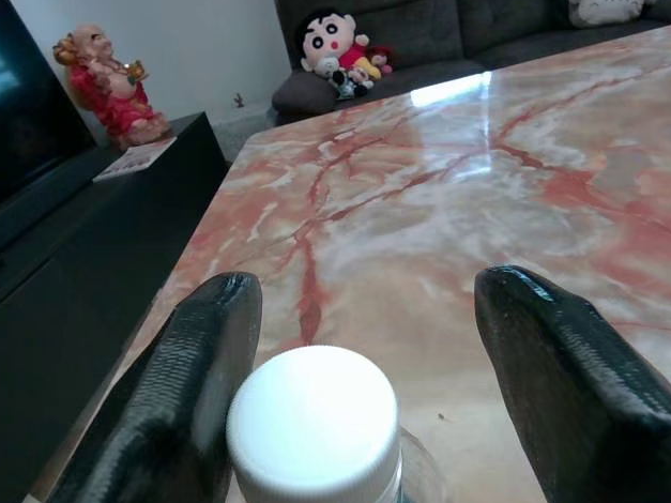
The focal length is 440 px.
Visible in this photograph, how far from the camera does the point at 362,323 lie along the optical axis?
27.7 centimetres

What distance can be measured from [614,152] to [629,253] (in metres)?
0.144

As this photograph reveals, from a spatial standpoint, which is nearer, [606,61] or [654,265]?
[654,265]

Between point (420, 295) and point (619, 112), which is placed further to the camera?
point (619, 112)

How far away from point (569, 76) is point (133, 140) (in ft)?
4.650

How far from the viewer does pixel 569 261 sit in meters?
0.272

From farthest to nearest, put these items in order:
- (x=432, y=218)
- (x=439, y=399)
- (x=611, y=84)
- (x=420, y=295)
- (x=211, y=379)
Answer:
1. (x=611, y=84)
2. (x=432, y=218)
3. (x=420, y=295)
4. (x=439, y=399)
5. (x=211, y=379)

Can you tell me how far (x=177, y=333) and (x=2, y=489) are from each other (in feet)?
3.312

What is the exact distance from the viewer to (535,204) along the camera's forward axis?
332mm

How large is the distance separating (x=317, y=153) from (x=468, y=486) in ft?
1.474

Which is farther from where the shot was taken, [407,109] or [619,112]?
[407,109]

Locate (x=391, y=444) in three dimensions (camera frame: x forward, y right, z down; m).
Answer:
(0.065, 0.008, 0.029)

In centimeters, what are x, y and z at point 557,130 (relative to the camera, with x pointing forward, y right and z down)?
(43.0, 22.1, -12.2)

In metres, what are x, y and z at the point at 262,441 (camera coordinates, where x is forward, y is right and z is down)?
(0.066, -0.011, 0.029)

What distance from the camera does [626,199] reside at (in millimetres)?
308

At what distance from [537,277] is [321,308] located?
0.729 ft

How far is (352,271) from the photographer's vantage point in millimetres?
326

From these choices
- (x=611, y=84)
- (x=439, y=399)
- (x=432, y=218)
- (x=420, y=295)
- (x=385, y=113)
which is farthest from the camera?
(x=385, y=113)

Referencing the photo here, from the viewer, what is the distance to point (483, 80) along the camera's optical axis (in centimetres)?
62.8

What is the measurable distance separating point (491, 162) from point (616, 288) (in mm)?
197

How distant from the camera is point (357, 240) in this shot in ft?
1.177

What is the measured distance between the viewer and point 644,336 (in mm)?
215

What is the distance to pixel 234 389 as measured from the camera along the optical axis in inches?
3.07
